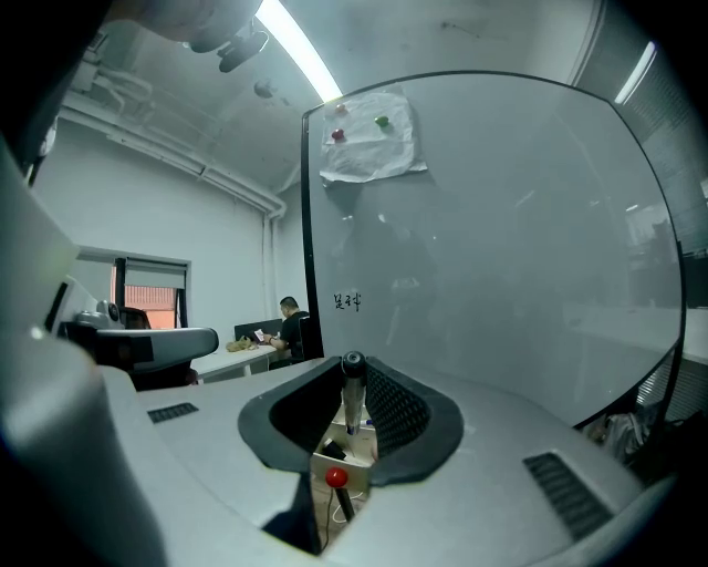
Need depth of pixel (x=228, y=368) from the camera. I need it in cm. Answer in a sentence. The distance between the lens and pixel (x=228, y=368) is 118.1 centimetres.
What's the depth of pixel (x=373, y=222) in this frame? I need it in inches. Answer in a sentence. Relative to the camera, pixel (x=373, y=222) sits at a depth of 10.7 inches.
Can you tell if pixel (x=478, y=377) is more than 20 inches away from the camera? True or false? False.
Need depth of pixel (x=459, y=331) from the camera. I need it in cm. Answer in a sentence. The distance from the camera to pixel (x=459, y=331) is 21.8 centimetres.
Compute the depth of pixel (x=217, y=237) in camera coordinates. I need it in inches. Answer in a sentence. From the viewpoint of this photo, pixel (x=217, y=237) is 73.1 inches away.
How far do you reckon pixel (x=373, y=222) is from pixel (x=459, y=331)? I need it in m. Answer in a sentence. Taking depth into account, pixel (x=373, y=222) and pixel (x=459, y=331) are 0.221 metres apart.
